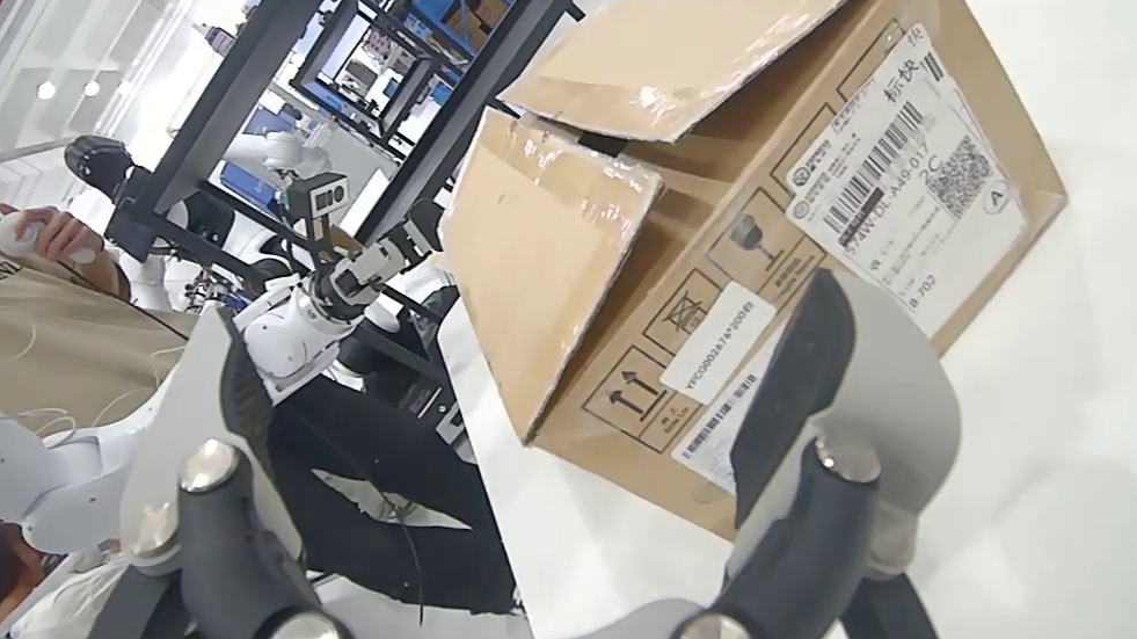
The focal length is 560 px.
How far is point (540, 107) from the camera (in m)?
0.344
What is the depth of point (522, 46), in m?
0.905
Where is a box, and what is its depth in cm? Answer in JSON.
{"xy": [718, 142], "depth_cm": 23.6}
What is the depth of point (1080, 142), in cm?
25.6
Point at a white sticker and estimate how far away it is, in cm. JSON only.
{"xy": [712, 354], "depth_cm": 24.0}
